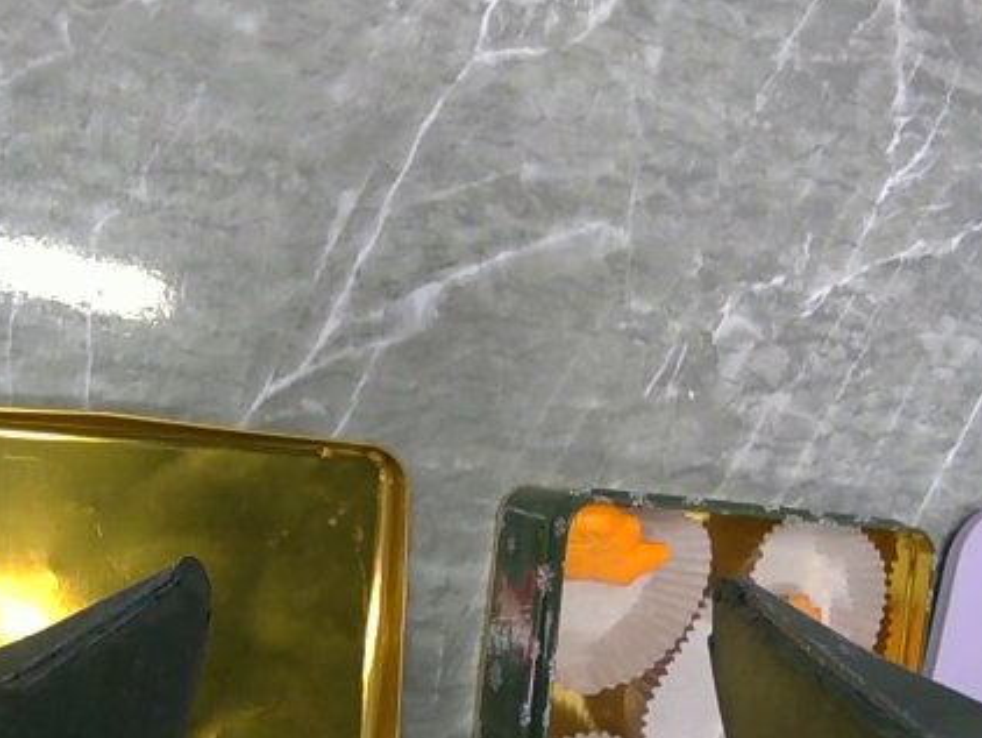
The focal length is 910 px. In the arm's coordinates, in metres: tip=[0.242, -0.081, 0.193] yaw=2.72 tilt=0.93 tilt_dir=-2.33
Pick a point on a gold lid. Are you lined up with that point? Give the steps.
Gold lid: pixel (101, 524)
Going straight down, the gripper lands at: (267, 520)
Error right in the picture ≈ -0.053 m
Error up in the picture ≈ -0.001 m
Picture right, in the arm's axes = (cos(yaw), sin(yaw)) = (cos(2.72), sin(2.72)) = (-0.912, 0.409)
Picture up, in the arm's axes = (-sin(yaw), cos(yaw)) = (-0.409, -0.912)
Move = error right * picture right + error up * picture up = -0.053 * (-0.912, 0.409) + (-0.001) * (-0.409, -0.912) = (0.049, -0.021) m
Goal = tip + move = (0.242, -0.081) + (0.049, -0.021) = (0.291, -0.102) m
Distance to move = sqrt(0.049^2 + (-0.021)^2) = 0.053 m
Lined up (within 0.02 m)? 0.053 >= 0.02, so no
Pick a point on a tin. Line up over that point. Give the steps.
Tin: pixel (499, 736)
Going straight down, the gripper lands at: (267, 520)
Error right in the picture ≈ 0.080 m
Error up in the picture ≈ -0.077 m
Picture right, in the arm's axes = (cos(yaw), sin(yaw)) = (cos(2.72), sin(2.72)) = (-0.912, 0.409)
Picture up, in the arm's axes = (-sin(yaw), cos(yaw)) = (-0.409, -0.912)
Move = error right * picture right + error up * picture up = 0.080 * (-0.912, 0.409) + (-0.077) * (-0.409, -0.912) = (-0.041, 0.103) m
Goal = tip + move = (0.242, -0.081) + (-0.041, 0.103) = (0.201, 0.022) m
Distance to move = sqrt((-0.041)^2 + 0.103^2) = 0.111 m
Already lined up (within 0.02 m)? 0.111 >= 0.02, so no
